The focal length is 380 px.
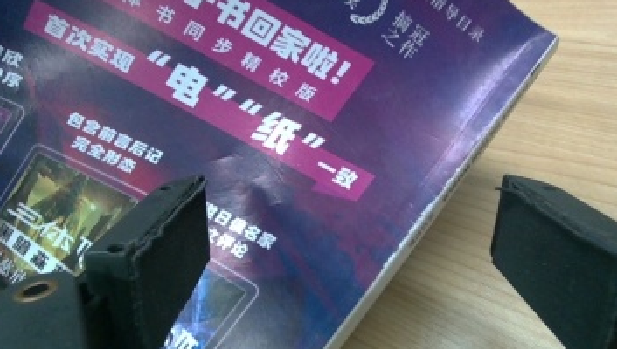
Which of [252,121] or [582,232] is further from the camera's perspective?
[252,121]

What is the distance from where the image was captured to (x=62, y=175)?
5.15 inches

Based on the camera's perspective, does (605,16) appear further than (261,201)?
Yes

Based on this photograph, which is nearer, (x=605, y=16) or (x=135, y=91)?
(x=135, y=91)

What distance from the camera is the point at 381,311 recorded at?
14.4cm

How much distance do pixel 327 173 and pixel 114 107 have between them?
0.256 feet

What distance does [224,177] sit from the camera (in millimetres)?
138

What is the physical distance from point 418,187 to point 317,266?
0.05m

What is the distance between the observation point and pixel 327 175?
5.56 inches

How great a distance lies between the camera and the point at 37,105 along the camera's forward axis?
0.13 meters

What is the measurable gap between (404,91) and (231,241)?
0.275 ft

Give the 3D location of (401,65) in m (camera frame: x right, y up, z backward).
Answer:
(0.034, 0.041, -0.140)

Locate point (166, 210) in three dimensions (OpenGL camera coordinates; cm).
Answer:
(-2.9, -0.7, -7.8)

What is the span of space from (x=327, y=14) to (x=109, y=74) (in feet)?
0.26

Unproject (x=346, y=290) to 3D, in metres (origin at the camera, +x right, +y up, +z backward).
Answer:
(0.013, -0.041, -0.133)

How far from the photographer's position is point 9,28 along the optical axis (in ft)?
0.40

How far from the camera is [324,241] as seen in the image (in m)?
0.14

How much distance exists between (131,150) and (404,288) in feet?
0.37

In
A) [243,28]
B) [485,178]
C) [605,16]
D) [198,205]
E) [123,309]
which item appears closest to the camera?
[123,309]

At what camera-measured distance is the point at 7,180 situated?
129 millimetres

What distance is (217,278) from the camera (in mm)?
133

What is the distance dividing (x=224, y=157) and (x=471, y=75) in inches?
3.84

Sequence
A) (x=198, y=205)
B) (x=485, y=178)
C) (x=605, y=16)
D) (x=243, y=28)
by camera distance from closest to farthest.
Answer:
(x=198, y=205) → (x=243, y=28) → (x=485, y=178) → (x=605, y=16)
